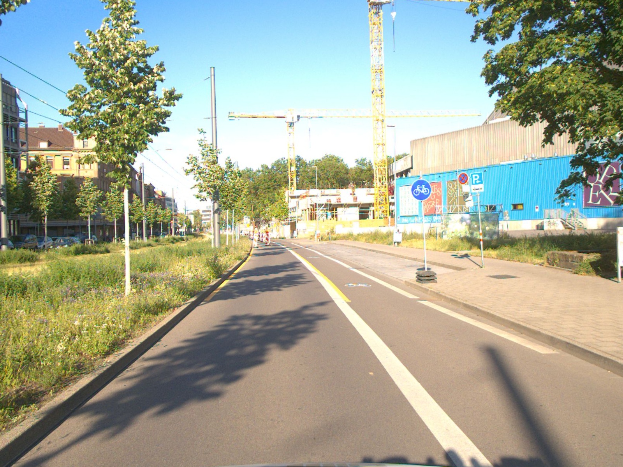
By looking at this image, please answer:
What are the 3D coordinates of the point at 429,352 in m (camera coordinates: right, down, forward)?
(1.51, 1.45, 8.08)

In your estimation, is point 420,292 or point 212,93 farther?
point 212,93

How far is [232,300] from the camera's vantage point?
13.8 m

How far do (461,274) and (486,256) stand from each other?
860 centimetres

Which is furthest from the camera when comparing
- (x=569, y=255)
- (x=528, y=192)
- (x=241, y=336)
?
(x=528, y=192)

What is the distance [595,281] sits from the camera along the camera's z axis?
1478 centimetres

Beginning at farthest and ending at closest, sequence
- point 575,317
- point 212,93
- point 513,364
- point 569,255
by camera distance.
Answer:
point 212,93 → point 569,255 → point 575,317 → point 513,364

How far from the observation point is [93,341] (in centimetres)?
740

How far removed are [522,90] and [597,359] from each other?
44.9 ft

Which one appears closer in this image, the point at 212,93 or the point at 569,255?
the point at 569,255

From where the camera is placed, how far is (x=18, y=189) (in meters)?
62.8

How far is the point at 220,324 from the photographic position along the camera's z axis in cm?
1021

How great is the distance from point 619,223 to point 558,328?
715 centimetres

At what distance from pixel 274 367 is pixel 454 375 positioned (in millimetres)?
1997

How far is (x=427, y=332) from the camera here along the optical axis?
9.56 metres

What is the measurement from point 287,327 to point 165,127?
6.27m

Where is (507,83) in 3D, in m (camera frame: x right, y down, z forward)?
(6.54, -4.77, 21.03)

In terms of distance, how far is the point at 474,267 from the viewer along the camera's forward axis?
21370 millimetres

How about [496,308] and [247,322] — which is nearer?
[247,322]

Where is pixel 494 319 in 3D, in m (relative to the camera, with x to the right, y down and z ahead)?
(3.21, 1.44, 11.08)

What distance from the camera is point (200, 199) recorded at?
31.3m

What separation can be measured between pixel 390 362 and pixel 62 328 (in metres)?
4.04

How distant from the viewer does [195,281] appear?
51.1 ft
